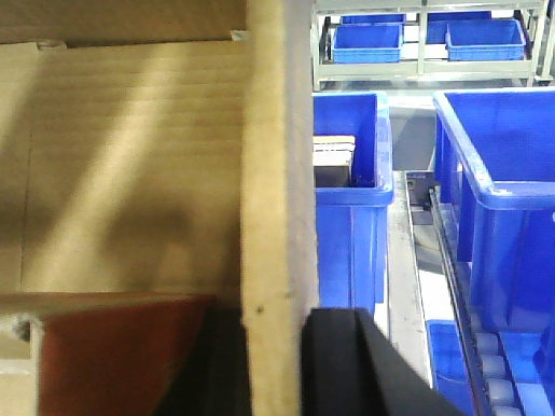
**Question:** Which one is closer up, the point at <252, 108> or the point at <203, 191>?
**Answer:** the point at <252, 108>

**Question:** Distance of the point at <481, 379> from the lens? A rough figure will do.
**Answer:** roughly 539 millimeters

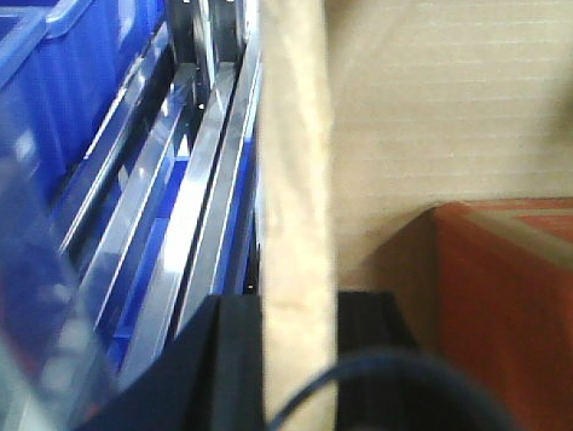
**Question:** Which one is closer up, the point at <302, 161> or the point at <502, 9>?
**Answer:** the point at <302, 161>

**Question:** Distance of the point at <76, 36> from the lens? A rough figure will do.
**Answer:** roughly 633 millimeters

